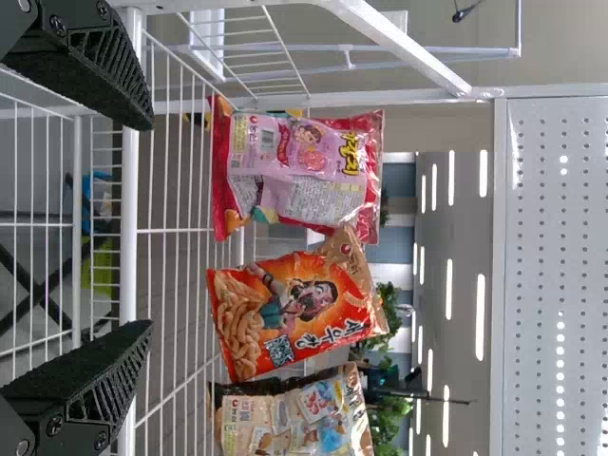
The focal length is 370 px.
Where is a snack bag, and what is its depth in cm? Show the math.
Pixel: (290, 308)
Edges: (217, 328), (371, 277)
Size in pixels = √((371 - 217)² + (328 - 277)²) = 162 px
True size ≈ 20.1 cm
Distance = focal length × true size / size in pixels = 370 × 20.1 / 162 = 45.9 cm
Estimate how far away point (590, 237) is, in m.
0.456
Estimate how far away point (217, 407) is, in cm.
46.2
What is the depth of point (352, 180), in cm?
46.4
